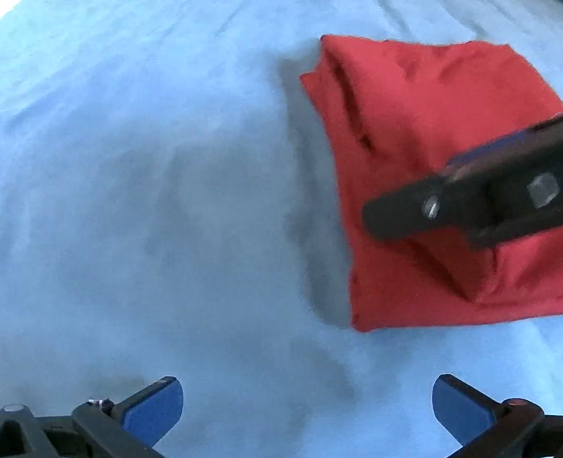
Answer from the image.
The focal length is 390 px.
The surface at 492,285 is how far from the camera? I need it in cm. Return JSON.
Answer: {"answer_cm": 16}
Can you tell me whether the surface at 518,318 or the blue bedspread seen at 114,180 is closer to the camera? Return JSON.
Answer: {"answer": "surface at 518,318"}
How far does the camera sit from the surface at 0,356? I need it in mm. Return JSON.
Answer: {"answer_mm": 149}
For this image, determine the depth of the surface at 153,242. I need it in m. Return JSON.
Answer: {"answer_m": 0.19}
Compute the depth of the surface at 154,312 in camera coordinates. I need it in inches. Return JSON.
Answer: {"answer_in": 7}
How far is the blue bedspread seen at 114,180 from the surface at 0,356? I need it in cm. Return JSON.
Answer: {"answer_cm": 12}
